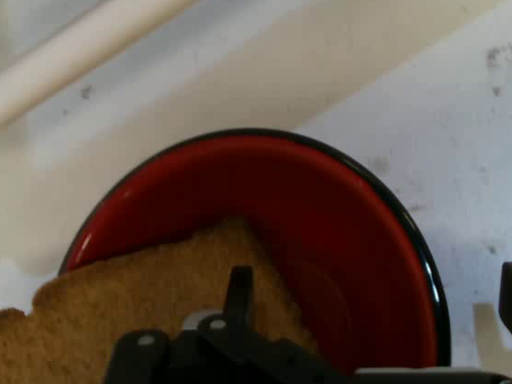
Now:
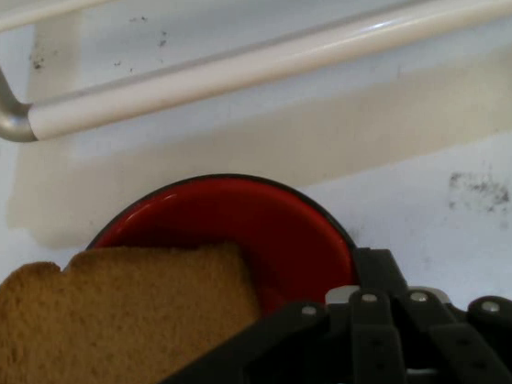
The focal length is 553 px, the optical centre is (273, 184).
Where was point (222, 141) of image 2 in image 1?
[196, 96]
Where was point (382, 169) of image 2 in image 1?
[395, 72]
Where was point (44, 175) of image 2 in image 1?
[15, 193]
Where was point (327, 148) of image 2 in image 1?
[321, 66]
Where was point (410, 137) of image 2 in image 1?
[421, 20]
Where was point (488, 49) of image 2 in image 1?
out of view
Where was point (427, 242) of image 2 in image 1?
[475, 148]
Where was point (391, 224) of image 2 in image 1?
[424, 138]
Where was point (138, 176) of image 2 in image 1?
[113, 165]
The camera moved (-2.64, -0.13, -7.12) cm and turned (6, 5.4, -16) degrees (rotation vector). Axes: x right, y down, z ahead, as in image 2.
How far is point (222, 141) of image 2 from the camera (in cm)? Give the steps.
Same point in image 1: (196, 96)
Lens distortion: small
Corrected for the turn = (196, 96) rotated by (-6, -5.4, 16) degrees = (164, 128)
Disparity in x = 164 - 222 = -58 px
Pixels from centre = 164 - 273 = -109 px
Depth = (focal length * move right - pixels from centre * move ahead) / disparity = (553 * (-2.64) - (-109) * (-7.12)) / (-58) = (-1459.92 - 776.08) / (-58) = -2236 / (-58) = 38.6 cm
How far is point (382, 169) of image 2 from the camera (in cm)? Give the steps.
Same point in image 1: (395, 72)
Lens distortion: small
Corrected for the turn = (395, 72) rotated by (-6, -5.4, 16) degrees = (358, 162)
Disparity in x = 358 - 382 = -24 px
Pixels from centre = 358 - 273 = 85 px
Depth = (focal length * move right - pixels from centre * move ahead) / disparity = (553 * (-2.64) - 85 * (-7.12)) / (-24) = (-1459.92 - (-605.2)) / (-24) = -854.72 / (-24) = 35.6 cm
